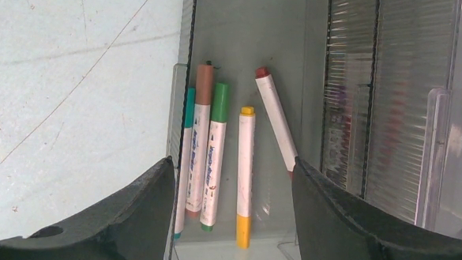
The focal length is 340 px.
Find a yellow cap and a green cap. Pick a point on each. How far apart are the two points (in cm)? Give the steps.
Yellow cap: pixel (242, 220), depth: about 29.8 cm
Green cap: pixel (220, 97), depth: about 26.6 cm
Offset across the image: about 10.6 cm
Depth offset = 29.8 - 26.6 = 3.2 cm
Total distance = sqrt(offset across the image^2 + depth offset^2) = sqrt(10.6^2 + 3.2^2) = 11.1 cm
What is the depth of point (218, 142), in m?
0.269
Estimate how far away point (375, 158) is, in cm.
19.1
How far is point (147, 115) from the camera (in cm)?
26.7
